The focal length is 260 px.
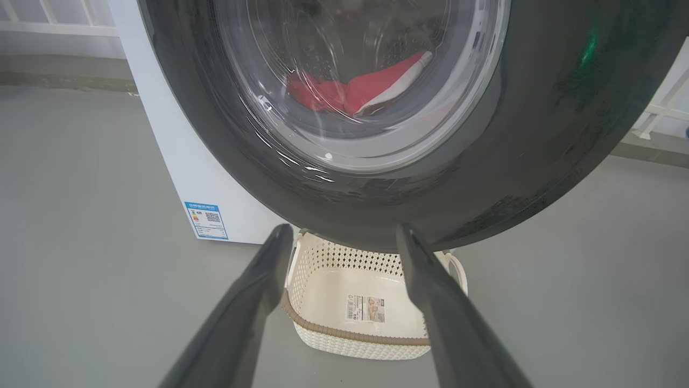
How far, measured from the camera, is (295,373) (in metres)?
0.43

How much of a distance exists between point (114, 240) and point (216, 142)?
1.459ft

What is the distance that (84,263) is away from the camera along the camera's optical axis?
0.53m

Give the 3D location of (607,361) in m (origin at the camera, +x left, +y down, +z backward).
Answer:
(-0.515, 0.338, -0.485)

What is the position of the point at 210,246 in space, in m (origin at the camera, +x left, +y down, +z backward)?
(0.308, 0.132, -0.598)

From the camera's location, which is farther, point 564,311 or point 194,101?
point 564,311

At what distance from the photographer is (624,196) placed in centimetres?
91.7

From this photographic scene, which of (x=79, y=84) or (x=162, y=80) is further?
(x=79, y=84)

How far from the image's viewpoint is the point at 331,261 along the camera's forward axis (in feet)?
1.88

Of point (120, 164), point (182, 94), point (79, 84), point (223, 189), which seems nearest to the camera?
point (182, 94)

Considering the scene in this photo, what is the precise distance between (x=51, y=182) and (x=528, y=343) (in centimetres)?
123.5

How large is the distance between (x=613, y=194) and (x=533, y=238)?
513 mm

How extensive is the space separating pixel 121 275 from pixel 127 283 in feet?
0.09

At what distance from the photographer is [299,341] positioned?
467 mm

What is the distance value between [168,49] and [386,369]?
1.869ft

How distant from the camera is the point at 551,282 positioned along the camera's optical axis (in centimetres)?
61.5

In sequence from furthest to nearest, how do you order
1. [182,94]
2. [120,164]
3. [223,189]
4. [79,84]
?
1. [79,84]
2. [120,164]
3. [223,189]
4. [182,94]

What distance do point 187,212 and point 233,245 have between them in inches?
5.12

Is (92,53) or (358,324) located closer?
(358,324)

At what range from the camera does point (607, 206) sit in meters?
0.86

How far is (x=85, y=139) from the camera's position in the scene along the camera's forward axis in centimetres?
84.3

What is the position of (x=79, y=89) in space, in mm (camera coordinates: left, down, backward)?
(1082, -407, -1013)

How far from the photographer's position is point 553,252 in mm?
685
